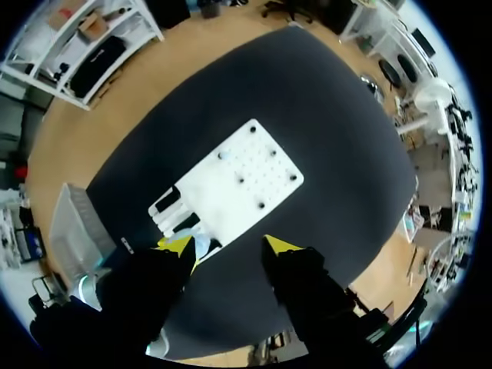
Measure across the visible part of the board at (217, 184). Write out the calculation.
True span ~ 16.3 cm
Edge pixels: (198, 162), (252, 225)
Span in pixels = sqrt((252 - 198)**2 + (225 - 162)**2) = 83 px
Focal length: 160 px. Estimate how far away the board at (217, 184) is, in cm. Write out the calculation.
Depth = focal length * true span / span in pixels = 160 * 16.3 / 83 = 31.4 cm
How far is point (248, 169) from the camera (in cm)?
31.2
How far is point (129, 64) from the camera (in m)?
1.19
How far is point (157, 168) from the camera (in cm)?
32.8
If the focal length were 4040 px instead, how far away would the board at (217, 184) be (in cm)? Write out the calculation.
Depth = focal length * true span / span in pixels = 4040 * 16.3 / 83 = 793.4 cm
